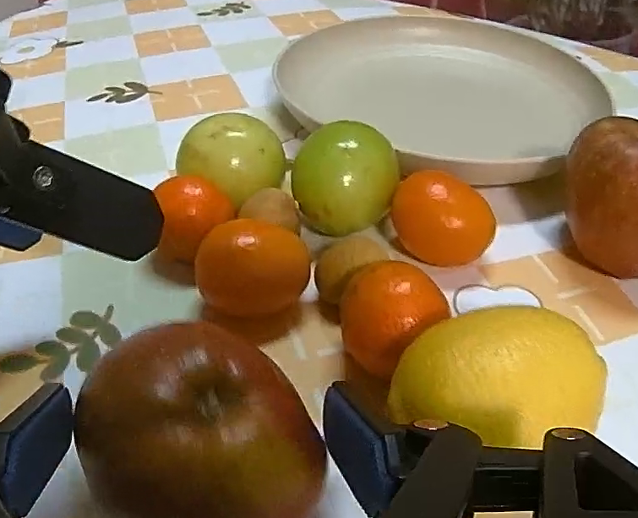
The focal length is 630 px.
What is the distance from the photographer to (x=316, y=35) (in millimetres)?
401

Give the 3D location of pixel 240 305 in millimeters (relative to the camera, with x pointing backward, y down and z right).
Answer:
(-231, 17, -29)

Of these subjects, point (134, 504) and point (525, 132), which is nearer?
point (134, 504)

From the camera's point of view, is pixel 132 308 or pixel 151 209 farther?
pixel 132 308

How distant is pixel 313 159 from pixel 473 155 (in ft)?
0.363

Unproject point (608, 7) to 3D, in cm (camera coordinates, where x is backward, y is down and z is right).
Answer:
(-110.9, -49.2, 60.7)

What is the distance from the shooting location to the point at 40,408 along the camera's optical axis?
0.351 feet

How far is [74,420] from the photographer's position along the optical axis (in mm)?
123

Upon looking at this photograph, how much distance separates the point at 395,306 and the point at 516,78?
256mm

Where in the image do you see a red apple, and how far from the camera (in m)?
(199, 443), 0.116 m

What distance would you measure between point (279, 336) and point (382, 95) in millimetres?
196

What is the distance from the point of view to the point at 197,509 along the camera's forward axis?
116mm

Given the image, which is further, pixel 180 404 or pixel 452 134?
pixel 452 134

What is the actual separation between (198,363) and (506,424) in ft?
0.278

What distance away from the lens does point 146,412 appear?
4.63 inches

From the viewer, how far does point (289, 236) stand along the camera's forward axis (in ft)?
0.783

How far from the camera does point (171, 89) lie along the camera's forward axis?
1.310 feet

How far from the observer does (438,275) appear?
0.263 meters
